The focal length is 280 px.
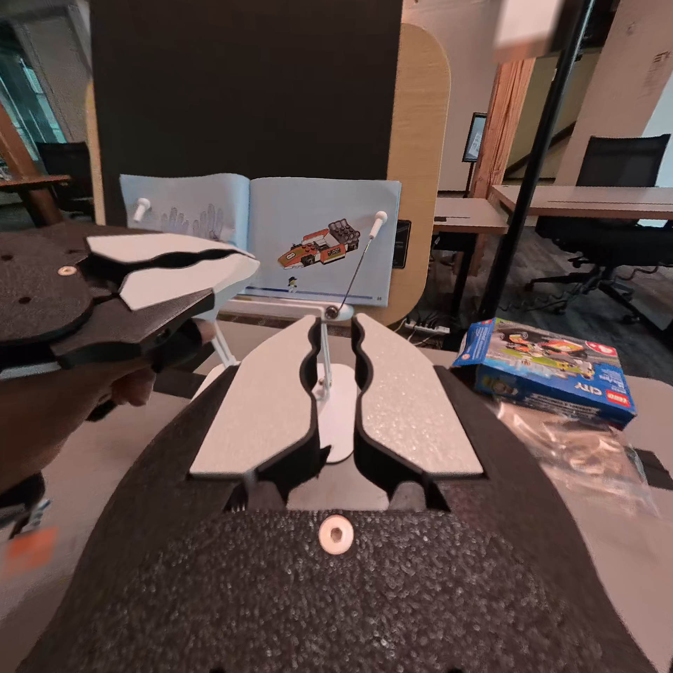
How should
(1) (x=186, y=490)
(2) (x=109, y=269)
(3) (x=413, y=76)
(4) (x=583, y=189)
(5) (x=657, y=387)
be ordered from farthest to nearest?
1. (4) (x=583, y=189)
2. (5) (x=657, y=387)
3. (3) (x=413, y=76)
4. (2) (x=109, y=269)
5. (1) (x=186, y=490)

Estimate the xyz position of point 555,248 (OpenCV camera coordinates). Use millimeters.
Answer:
(2440, -982, 3147)

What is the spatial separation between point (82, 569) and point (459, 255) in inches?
105.57

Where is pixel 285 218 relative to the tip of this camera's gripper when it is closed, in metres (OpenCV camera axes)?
(-0.046, -0.097, 0.106)

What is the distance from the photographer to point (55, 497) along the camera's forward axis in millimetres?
288

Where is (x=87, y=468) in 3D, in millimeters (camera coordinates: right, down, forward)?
(-278, 147, 315)

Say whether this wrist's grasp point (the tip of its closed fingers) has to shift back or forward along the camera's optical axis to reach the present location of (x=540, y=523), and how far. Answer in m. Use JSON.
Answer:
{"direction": "back", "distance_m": 0.089}

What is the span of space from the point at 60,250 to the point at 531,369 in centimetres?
45.4

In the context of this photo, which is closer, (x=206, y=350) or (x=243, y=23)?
(x=243, y=23)

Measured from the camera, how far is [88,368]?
13.6 centimetres

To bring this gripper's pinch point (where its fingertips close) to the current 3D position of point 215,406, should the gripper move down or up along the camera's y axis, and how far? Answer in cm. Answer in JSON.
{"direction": "down", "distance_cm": 2.8}

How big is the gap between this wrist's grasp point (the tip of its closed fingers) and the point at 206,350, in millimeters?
419

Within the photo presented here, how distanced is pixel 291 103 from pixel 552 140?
6376 mm

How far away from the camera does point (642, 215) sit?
1.137m

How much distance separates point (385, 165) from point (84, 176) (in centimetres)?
454.9

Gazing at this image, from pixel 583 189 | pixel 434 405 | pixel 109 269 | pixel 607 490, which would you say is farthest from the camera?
pixel 583 189

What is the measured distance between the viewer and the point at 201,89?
0.251 metres

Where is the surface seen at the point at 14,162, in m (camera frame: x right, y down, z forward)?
(-3.532, -1.913, 3.097)

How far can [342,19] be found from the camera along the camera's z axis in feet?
0.727

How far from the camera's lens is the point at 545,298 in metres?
2.109

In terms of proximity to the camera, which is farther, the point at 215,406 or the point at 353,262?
the point at 353,262

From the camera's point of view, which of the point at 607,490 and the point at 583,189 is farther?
the point at 583,189

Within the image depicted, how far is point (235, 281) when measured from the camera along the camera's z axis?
0.176 metres

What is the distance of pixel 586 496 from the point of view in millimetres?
275

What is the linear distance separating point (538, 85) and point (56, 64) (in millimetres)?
6724

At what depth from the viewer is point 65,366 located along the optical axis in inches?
4.52

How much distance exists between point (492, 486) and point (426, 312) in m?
2.029
